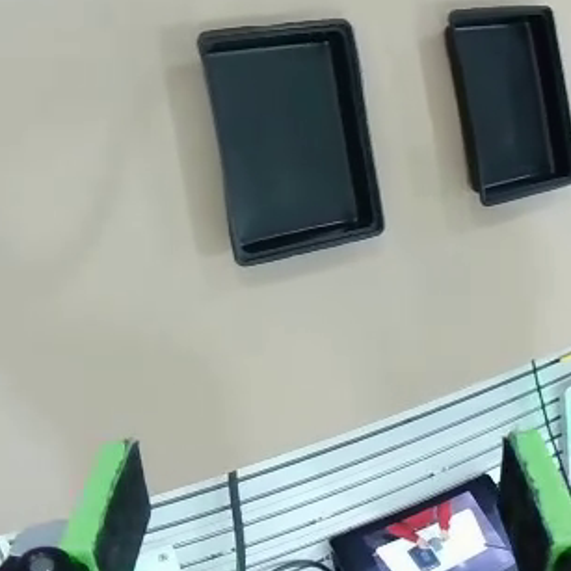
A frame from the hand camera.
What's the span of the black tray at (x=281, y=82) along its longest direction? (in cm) 18.9 cm.
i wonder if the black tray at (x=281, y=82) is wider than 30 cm No.
